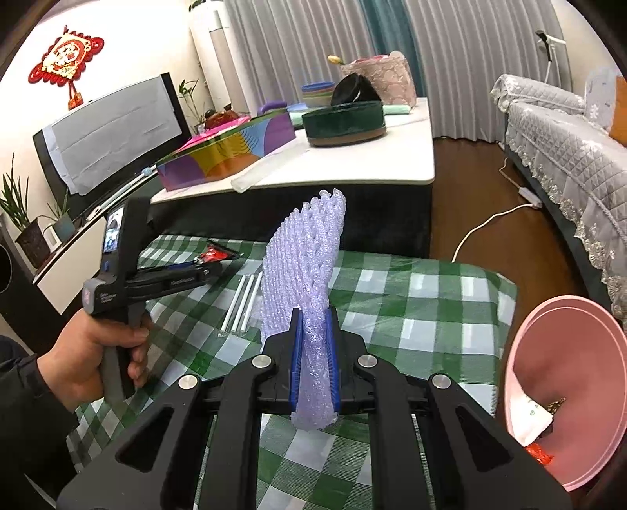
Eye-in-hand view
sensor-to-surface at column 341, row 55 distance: 144 centimeters
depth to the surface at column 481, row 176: 101 centimeters
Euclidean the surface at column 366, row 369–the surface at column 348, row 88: 68 centimeters
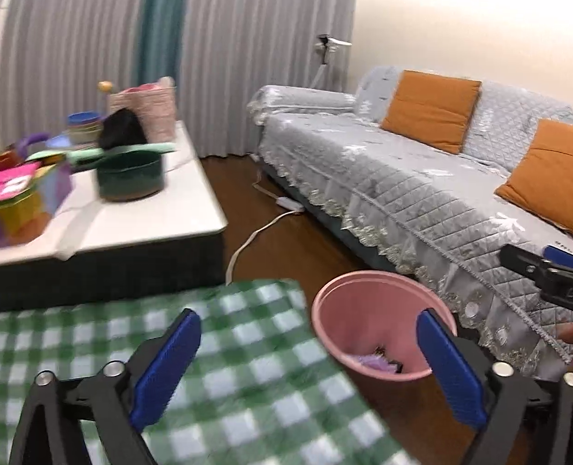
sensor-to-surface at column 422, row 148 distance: 110 centimeters
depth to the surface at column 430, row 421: 49 centimeters
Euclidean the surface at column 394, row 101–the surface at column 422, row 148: 44 centimeters
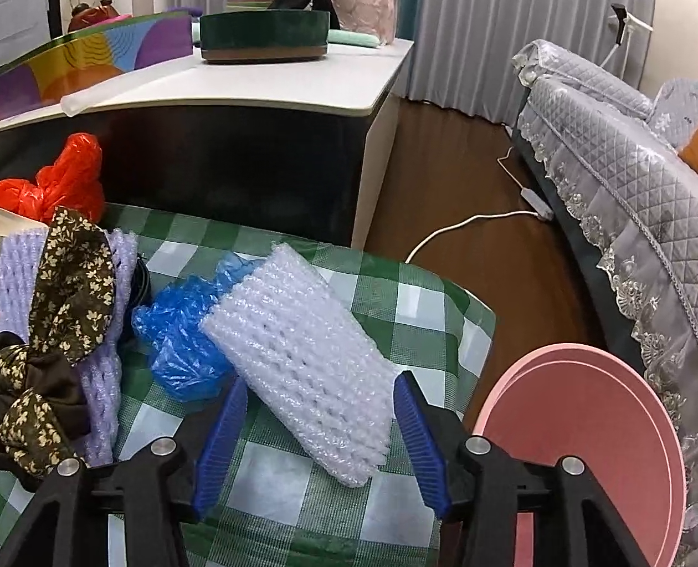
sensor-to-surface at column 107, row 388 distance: 12 centimeters
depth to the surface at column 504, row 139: 155 centimeters
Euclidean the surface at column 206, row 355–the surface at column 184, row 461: 6 centimeters
